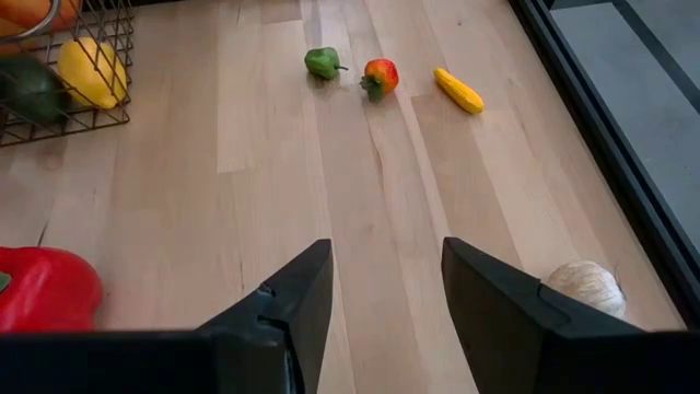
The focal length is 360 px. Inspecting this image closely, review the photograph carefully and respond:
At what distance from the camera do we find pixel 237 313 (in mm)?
64

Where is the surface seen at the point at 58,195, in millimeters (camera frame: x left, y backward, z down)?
(258, -314, -4)

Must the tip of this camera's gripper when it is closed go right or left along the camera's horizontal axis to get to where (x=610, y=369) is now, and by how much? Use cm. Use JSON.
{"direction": "right", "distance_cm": 2.3}

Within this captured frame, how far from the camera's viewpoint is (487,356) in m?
0.08

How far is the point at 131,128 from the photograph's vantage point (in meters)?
0.34

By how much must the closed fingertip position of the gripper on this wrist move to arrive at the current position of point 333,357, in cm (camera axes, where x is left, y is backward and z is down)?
(2.2, -14.3, 9.3)

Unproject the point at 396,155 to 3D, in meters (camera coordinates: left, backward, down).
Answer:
(-0.043, -0.324, -0.039)

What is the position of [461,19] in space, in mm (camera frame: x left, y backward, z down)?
(-127, -405, -205)

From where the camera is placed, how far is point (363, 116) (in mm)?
345

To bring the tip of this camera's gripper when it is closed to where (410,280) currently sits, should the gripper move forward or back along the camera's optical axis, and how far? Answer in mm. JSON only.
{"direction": "forward", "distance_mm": 166}

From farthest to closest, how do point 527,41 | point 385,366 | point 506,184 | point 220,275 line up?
point 527,41 → point 506,184 → point 220,275 → point 385,366

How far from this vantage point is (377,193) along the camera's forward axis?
308mm

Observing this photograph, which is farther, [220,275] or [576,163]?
[576,163]

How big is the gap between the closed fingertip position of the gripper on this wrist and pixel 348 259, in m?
0.18

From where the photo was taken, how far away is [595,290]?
0.23 metres

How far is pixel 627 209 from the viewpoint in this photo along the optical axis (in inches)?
11.51

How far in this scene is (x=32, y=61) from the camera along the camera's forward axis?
31.9cm

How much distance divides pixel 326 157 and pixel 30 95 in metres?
0.27

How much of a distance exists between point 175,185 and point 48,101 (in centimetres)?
14.3

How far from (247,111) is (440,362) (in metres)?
0.28

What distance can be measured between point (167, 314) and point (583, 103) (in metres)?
0.40

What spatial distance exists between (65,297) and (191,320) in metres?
0.08

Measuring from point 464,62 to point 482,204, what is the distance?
16.4 centimetres

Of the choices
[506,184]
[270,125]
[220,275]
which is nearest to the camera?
[220,275]

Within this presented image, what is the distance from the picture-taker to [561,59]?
35.6 centimetres

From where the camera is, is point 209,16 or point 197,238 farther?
point 209,16
